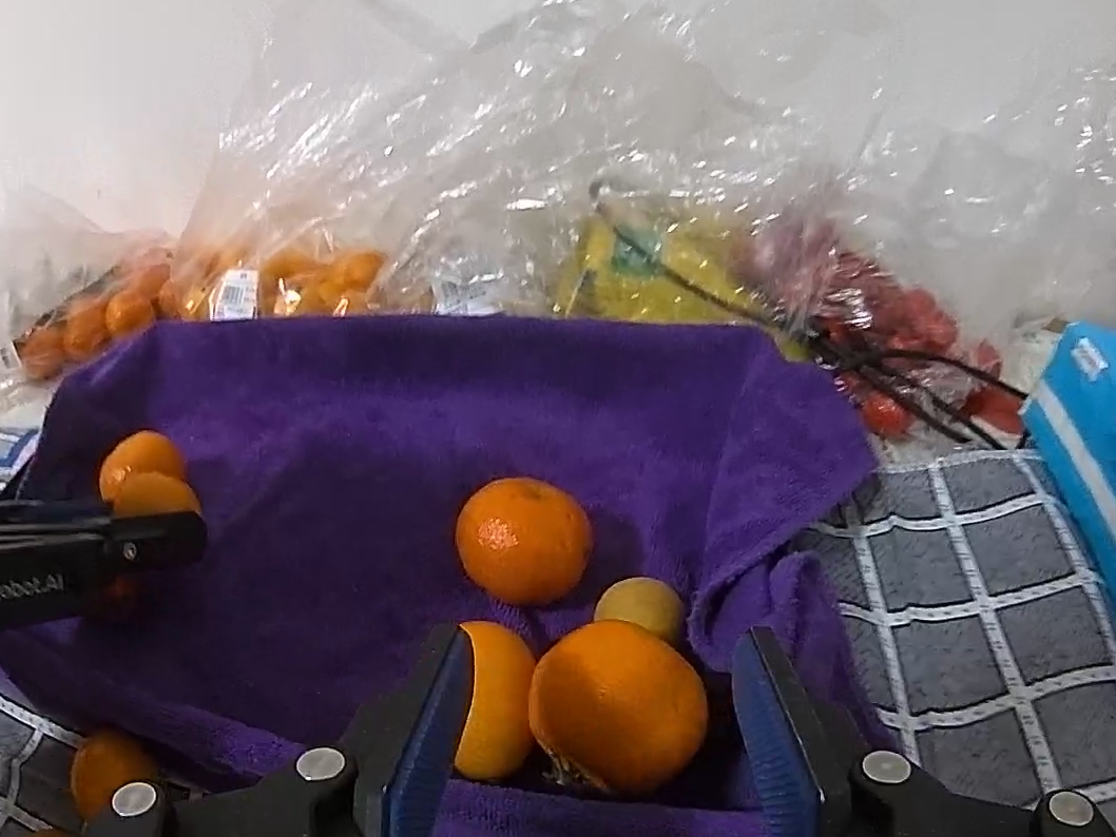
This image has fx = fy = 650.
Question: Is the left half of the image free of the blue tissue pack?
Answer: Yes.

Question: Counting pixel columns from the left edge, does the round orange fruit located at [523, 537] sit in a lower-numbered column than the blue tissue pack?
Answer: Yes.

